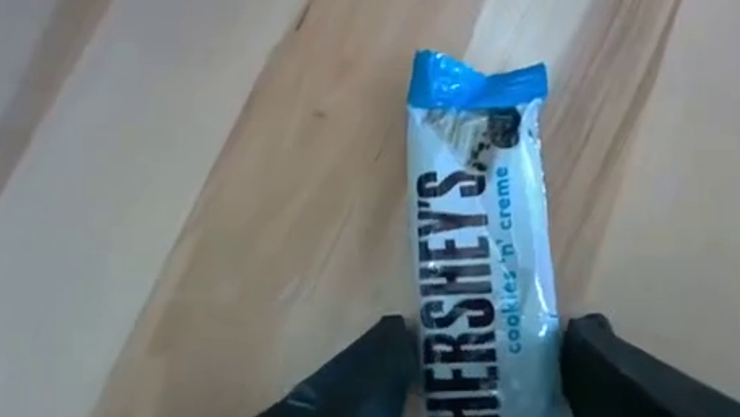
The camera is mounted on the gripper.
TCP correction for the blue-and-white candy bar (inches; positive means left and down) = 0.1, -0.8
